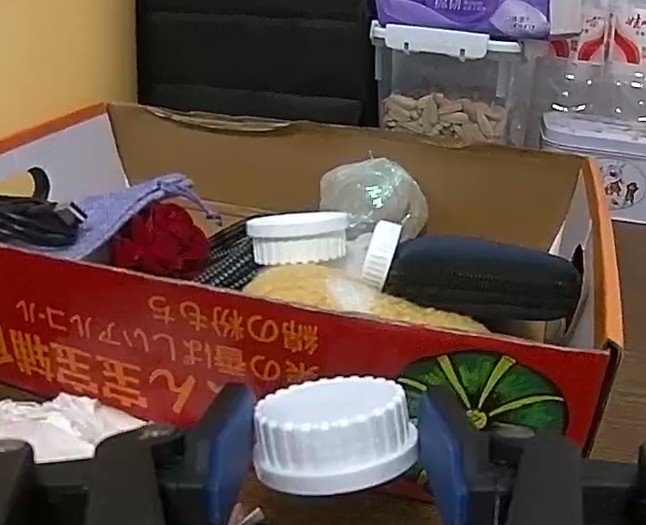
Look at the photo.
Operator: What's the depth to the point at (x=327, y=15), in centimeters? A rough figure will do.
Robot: Maybe 52 centimeters.
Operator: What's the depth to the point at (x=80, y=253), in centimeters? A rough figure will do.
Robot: Maybe 30 centimeters.
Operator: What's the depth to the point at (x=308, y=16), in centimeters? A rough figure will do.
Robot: Maybe 53 centimeters.
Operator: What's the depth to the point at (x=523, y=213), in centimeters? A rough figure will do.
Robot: Maybe 41 centimeters.
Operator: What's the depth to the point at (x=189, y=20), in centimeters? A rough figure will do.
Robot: Maybe 56 centimeters.
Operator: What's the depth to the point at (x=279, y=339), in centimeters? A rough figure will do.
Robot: Maybe 22 centimeters.
